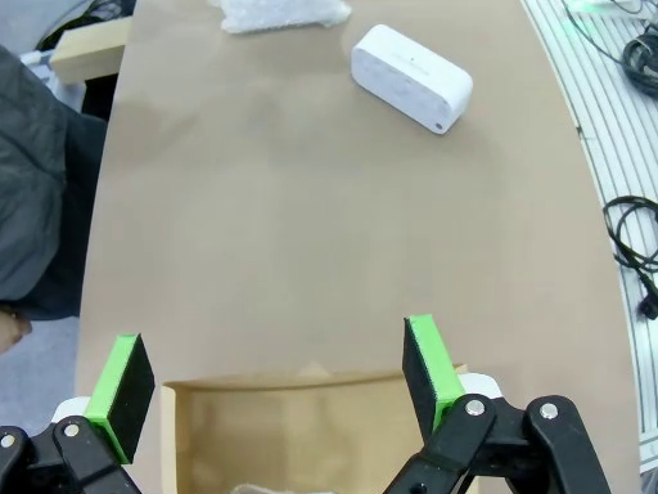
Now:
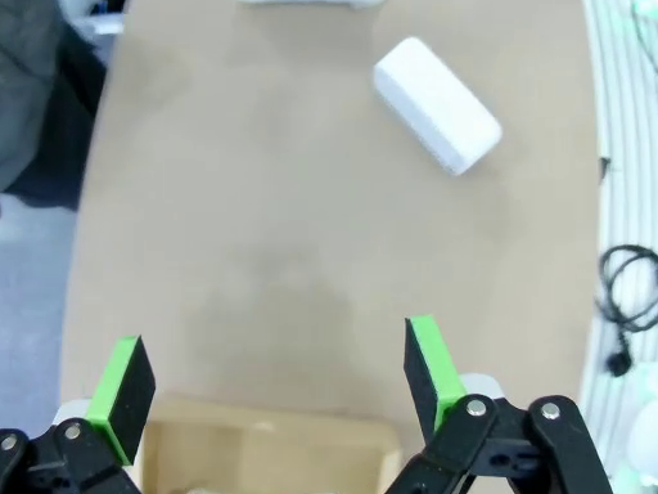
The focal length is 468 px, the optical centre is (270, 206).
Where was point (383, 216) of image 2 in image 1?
[386, 182]
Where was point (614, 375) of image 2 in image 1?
[649, 316]
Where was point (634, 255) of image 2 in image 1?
[630, 206]
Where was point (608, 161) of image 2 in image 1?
[580, 131]
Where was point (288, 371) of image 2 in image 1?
[322, 344]
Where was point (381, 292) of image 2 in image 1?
[400, 249]
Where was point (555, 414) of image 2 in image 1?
on the gripper
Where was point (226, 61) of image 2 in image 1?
[219, 80]
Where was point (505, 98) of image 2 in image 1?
[470, 73]
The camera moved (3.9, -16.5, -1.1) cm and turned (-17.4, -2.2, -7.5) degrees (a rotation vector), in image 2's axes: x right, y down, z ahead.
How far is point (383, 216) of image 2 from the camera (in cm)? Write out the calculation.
In image 1: (386, 182)
Lens distortion: small
Corrected for the turn = (386, 182) rotated by (17.4, 2.2, 7.5) degrees = (425, 50)
Shift in y = 50 - 216 = -166 px
Pixels from centre = 50 - 206 = -156 px
Depth = (focal length * move down - pixels from centre * move ahead) / shift = (468 * (-16.5) - (-156) * (-1.1)) / (-166) = (-7722 - 171.6) / (-166) = -7893.6 / (-166) = 47.6 cm
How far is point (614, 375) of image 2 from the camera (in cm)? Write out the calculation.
In image 1: (649, 316)
Lens distortion: too large to triangulate
Depth by eye ~ 51.3 cm
